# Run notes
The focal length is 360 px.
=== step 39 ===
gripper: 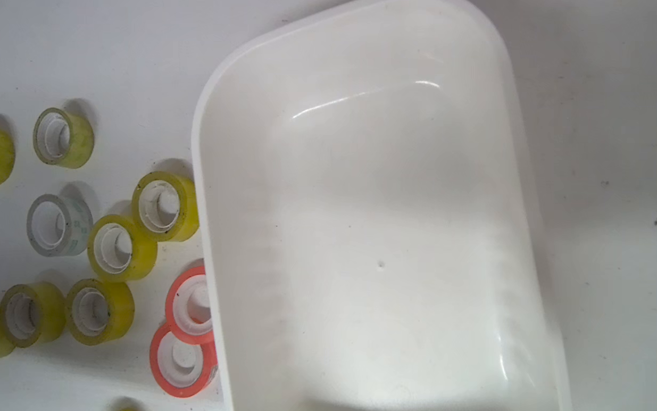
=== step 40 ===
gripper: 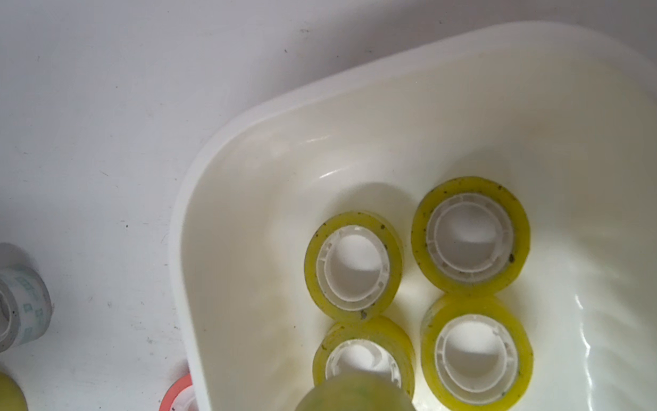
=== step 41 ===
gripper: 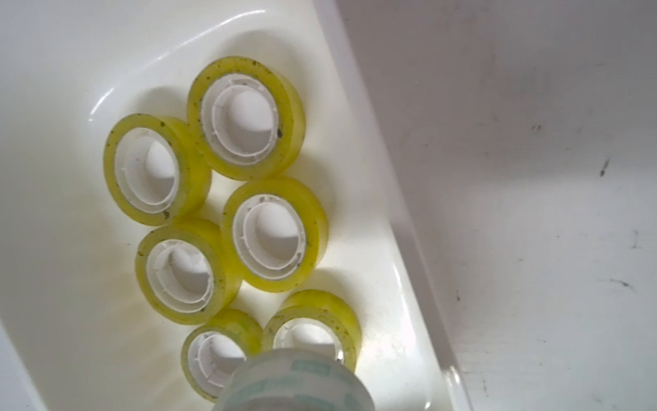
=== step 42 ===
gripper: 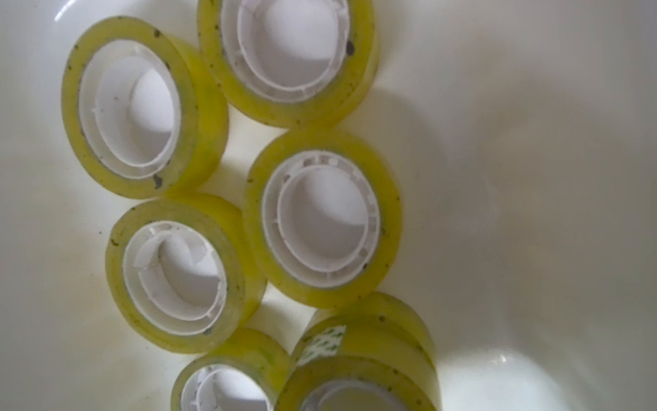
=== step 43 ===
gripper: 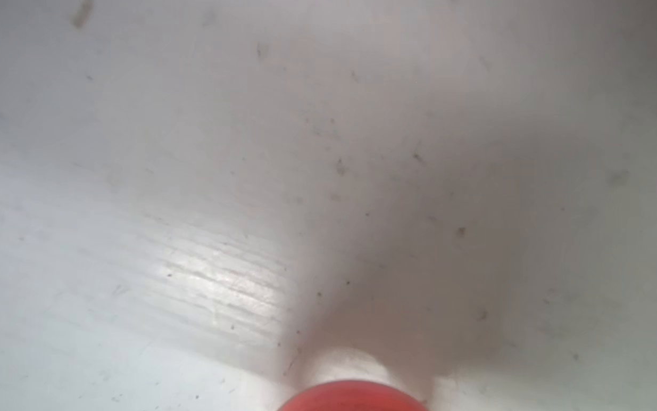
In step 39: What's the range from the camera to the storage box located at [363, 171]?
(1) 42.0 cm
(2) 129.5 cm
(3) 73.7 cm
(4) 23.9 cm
4
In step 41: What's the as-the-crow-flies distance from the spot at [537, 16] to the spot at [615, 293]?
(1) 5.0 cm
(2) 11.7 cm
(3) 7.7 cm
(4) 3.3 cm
2
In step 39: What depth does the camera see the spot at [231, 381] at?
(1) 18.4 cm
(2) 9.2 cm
1
